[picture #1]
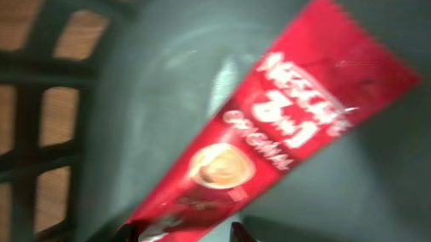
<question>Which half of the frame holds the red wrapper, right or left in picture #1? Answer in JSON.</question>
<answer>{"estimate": "right"}</answer>
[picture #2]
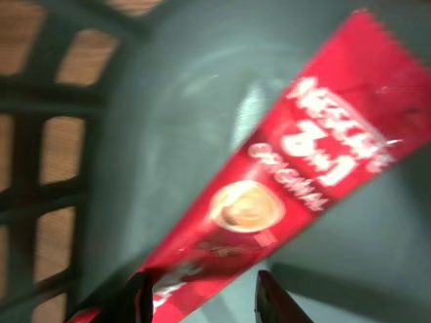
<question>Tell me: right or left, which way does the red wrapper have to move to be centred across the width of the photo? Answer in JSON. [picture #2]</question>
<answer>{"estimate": "left"}</answer>
